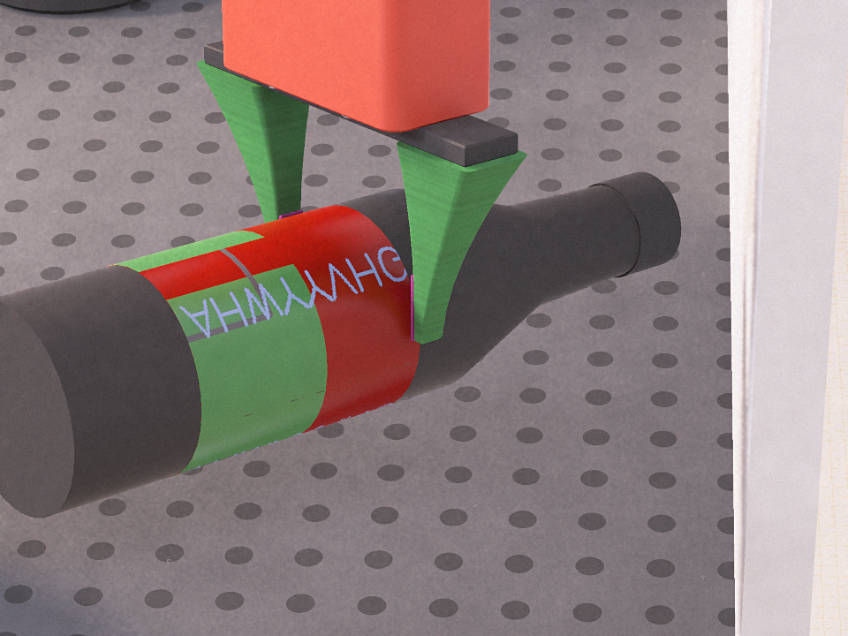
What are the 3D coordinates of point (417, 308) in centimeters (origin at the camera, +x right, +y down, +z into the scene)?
(-0.2, -0.3, 80.5)

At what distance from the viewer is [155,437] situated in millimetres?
764

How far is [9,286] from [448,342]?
0.304 meters

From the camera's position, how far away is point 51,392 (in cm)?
74.9

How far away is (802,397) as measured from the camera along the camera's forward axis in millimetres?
802

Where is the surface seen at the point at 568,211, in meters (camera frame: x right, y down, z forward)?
(0.043, -0.032, 0.870)

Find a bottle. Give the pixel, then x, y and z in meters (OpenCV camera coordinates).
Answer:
[279, 332], at (-0.039, 0.004, 0.784)

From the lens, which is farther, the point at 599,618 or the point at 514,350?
the point at 514,350

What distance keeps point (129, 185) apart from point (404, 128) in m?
0.378

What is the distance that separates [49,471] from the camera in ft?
2.496

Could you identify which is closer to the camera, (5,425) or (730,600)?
(5,425)

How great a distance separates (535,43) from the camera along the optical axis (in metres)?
1.218

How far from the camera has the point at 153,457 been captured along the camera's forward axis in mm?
768

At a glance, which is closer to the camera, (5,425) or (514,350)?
(5,425)

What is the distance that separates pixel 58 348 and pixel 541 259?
0.556 feet

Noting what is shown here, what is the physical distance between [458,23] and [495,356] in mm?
277

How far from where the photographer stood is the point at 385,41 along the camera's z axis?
30.07 inches

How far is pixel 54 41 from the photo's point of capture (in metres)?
1.230
